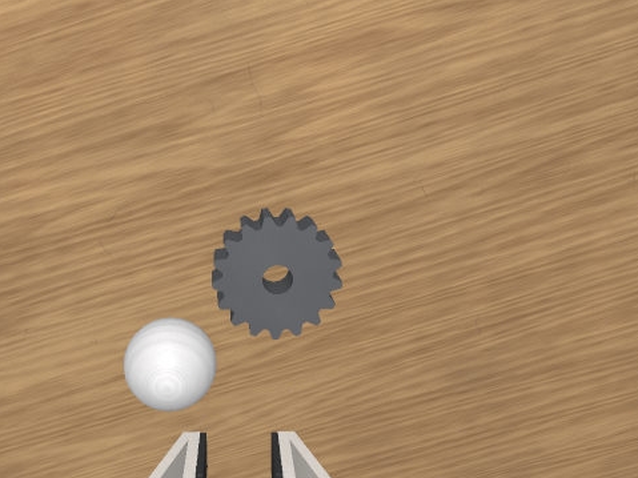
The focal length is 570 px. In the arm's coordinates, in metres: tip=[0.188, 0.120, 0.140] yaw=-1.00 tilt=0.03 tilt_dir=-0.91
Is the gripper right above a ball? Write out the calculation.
Ball: at (169, 364)
Spot straight below the gripper: (229, 282)
Error right in the image ≈ -0.026 m
Error up in the image ≈ -0.027 m
Image right, in the arm's axes = (cos(yaw), sin(yaw)) = (cos(-1.00), sin(-1.00)) = (0.540, -0.841)
Image up, in the arm's axes = (-sin(yaw), cos(yaw)) = (0.841, 0.540)
Move = error right × image right + error up × image up = -0.026 × (0.540, -0.841) + (-0.027) × (0.841, 0.540) = (-0.037, 0.007) m
Target = tip + move = (0.188, 0.120) + (-0.037, 0.007) = (0.151, 0.127) m
Length of the move = √((-0.037)² + 0.007²) = 0.038 m
Lined up (within 0.02 m)? 0.038 ≥ 0.02, so no
